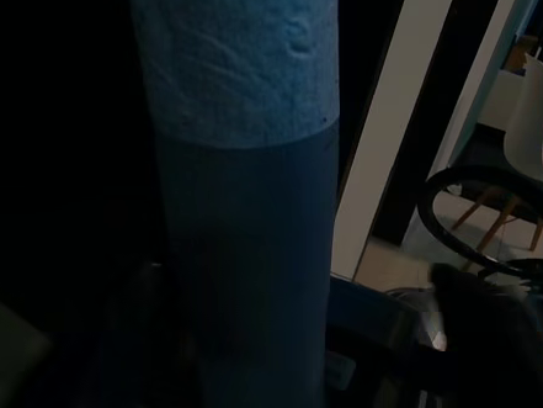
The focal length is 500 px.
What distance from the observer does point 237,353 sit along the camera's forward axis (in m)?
0.092

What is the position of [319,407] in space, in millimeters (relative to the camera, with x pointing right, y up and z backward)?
(12, -49, -116)

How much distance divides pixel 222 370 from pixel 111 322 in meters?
0.026

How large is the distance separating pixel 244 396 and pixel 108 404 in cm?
3.2

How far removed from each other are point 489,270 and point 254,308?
0.182 meters

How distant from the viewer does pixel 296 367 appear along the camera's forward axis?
0.313 feet

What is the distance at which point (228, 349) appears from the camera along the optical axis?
0.300 ft

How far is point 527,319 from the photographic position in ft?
0.256

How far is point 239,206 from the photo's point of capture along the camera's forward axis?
0.278ft

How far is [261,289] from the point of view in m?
0.085

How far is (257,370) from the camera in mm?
93

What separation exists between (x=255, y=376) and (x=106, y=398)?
0.101ft

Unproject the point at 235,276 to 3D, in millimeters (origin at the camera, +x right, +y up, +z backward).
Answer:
(-6, -13, -85)

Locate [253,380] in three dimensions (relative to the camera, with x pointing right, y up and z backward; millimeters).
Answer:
(-4, -34, -94)

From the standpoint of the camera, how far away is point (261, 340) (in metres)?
0.089

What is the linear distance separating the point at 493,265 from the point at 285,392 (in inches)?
6.36

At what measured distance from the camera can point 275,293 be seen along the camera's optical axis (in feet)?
0.282

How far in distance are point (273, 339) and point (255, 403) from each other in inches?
0.75
